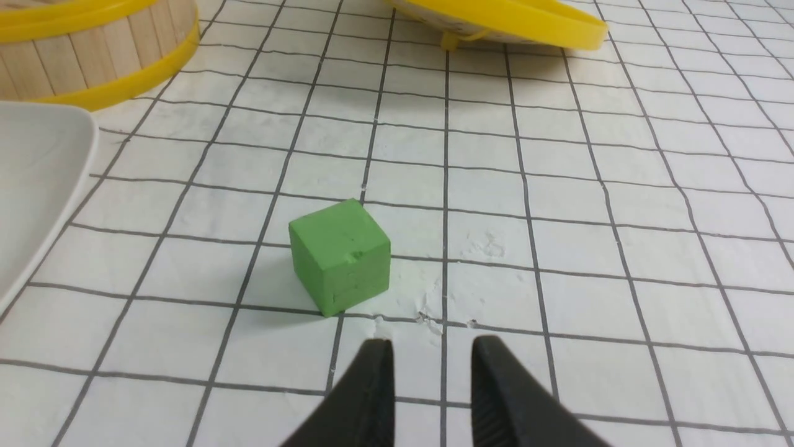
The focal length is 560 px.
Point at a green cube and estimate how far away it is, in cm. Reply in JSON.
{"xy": [340, 243], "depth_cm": 24.3}
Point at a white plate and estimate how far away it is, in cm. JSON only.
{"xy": [48, 132], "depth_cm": 31.4}
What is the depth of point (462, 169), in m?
0.343
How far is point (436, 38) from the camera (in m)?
0.466
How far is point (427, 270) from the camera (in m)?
0.282
